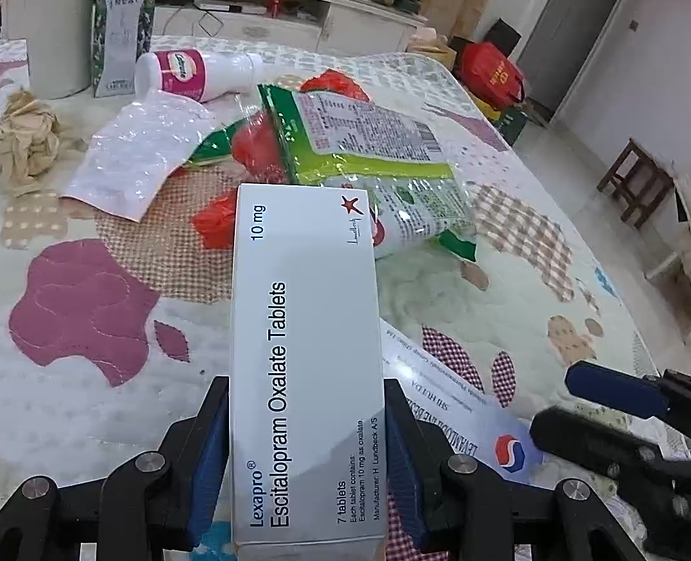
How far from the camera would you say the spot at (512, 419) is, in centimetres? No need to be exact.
16
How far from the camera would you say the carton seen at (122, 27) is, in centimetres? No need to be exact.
23
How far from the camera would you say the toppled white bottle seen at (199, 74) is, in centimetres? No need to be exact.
27
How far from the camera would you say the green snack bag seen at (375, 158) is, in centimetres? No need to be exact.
20
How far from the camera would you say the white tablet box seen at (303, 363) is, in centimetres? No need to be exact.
11
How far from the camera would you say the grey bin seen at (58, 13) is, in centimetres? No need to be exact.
20
